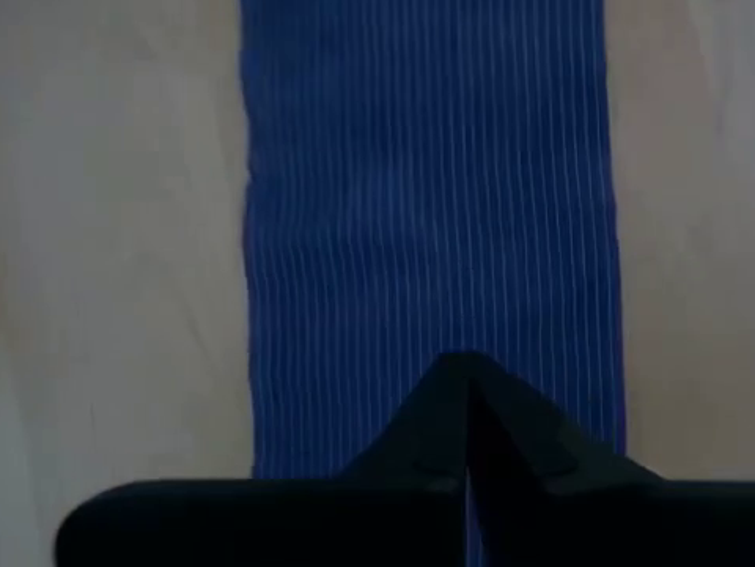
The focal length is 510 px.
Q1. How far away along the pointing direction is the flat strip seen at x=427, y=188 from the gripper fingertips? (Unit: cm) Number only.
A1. 4.3

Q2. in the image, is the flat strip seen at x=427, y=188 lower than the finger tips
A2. No.

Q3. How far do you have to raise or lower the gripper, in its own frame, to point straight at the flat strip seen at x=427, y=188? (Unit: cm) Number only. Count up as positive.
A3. 3.2

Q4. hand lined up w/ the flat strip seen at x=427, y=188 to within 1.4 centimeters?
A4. No.

